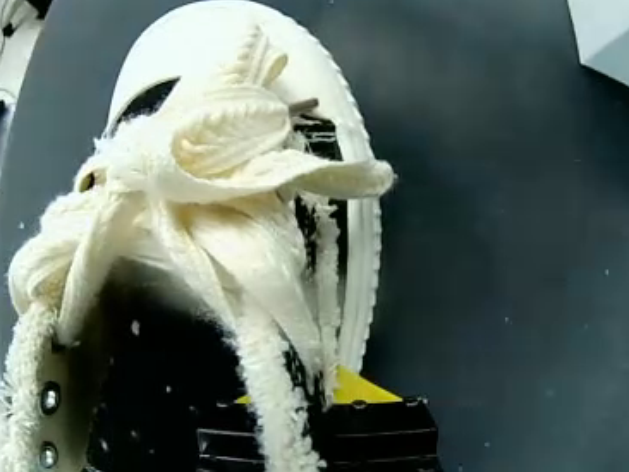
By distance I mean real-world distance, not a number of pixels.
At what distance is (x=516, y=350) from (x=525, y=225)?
0.068 metres

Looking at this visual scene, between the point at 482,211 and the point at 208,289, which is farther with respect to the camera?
the point at 482,211

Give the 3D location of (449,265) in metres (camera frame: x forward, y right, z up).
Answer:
(0.169, 0.066, -0.014)

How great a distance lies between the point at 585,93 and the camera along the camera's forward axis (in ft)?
0.558

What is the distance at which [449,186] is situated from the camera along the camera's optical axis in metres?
0.171

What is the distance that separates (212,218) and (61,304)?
0.053 metres

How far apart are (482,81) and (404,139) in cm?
6.1

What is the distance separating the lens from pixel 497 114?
171 mm

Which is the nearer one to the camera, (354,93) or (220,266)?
(220,266)

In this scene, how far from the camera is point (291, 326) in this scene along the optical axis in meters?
0.082

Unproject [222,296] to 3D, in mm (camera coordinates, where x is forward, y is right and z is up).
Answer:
(79, -21, -13)

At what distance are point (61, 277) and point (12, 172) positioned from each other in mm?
170

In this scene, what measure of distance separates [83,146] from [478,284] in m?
0.229

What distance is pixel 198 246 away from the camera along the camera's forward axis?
79 mm

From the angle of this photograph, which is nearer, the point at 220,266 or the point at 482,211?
the point at 220,266

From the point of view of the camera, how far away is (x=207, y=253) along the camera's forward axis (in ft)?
0.259

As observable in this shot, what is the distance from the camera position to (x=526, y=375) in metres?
0.167

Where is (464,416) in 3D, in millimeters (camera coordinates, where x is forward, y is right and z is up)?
(167, 81, -98)

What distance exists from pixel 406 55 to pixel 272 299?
0.514 ft

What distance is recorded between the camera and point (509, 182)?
0.170 metres

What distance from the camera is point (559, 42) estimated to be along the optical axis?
0.172m
